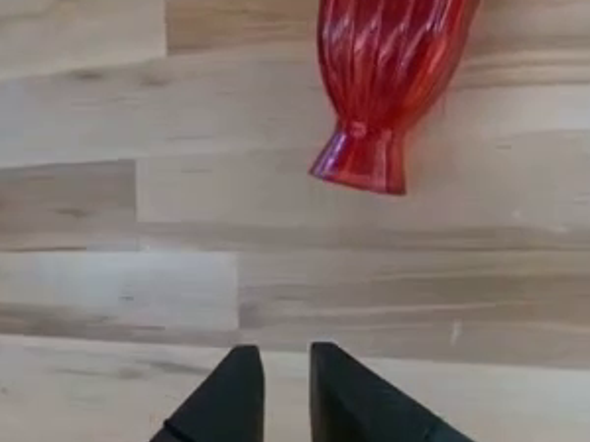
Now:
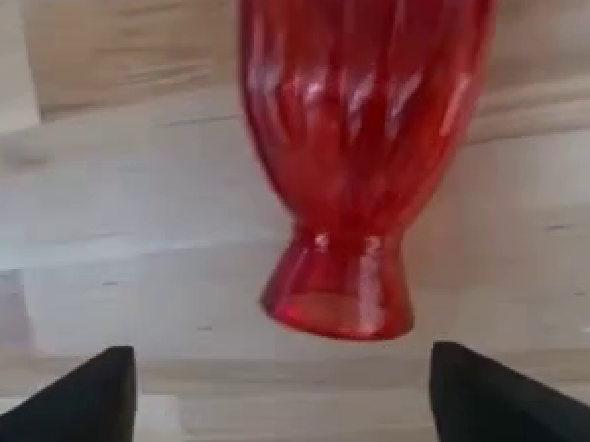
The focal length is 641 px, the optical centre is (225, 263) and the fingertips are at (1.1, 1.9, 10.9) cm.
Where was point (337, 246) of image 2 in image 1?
[364, 134]
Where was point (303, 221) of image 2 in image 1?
[344, 117]
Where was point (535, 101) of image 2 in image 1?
[497, 65]
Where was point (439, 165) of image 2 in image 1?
[433, 91]
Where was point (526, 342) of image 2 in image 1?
[476, 221]
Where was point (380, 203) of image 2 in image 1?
[395, 110]
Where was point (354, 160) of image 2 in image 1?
[382, 78]
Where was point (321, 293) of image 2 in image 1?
[352, 162]
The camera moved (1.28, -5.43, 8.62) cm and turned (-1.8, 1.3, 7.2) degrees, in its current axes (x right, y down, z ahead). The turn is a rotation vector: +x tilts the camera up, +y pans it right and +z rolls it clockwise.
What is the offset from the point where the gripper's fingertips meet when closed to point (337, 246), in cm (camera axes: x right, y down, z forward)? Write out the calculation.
Same point in image 1: (364, 134)
Lens distortion: small
With the camera's turn undone = (364, 134) rotated by (1.8, -1.3, -7.2) degrees = (331, 98)
Disparity in y = 98 - 246 = -148 px
Pixels from centre = 98 - 263 = -165 px
Depth = (focal length * move down - pixels from centre * move ahead) / disparity = (641 * (-5.43) - (-165) * 8.62) / (-148) = (-3480.63 - (-1422.3)) / (-148) = -2058.33 / (-148) = 13.9 cm
Right of the camera = (x - centre x) * depth / focal length = (337 - 225) * 13.9 / 641 = 2.4 cm
Down from the camera = (y - centre y) * depth / focal length = (246 - 263) * 13.9 / 641 = -0.4 cm
Offset = (right, down, depth) - fingertips = (2.4, -0.4, 13.9) - (1.1, 1.9, 10.9) = (1.3, -2.3, 3.0) cm
Is that point where the fingertips would close? no
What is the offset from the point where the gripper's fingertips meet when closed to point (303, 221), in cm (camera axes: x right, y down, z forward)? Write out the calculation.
Same point in image 1: (344, 117)
Lens distortion: small
With the camera's turn undone = (344, 117) rotated by (1.8, -1.3, -7.2) degrees = (309, 83)
Disparity in y = 83 - 221 = -138 px
Pixels from centre = 83 - 263 = -180 px
Depth = (focal length * move down - pixels from centre * move ahead) / disparity = (641 * (-5.43) - (-180) * 8.62) / (-138) = (-3480.63 - (-1551.6)) / (-138) = -1929.03 / (-138) = 14.0 cm
Right of the camera = (x - centre x) * depth / focal length = (303 - 225) * 14.0 / 641 = 1.7 cm
Down from the camera = (y - centre y) * depth / focal length = (221 - 263) * 14.0 / 641 = -0.9 cm
Offset = (right, down, depth) - fingertips = (1.7, -0.9, 14.0) - (1.1, 1.9, 10.9) = (0.6, -2.8, 3.1) cm
Is that point where the fingertips would close? no
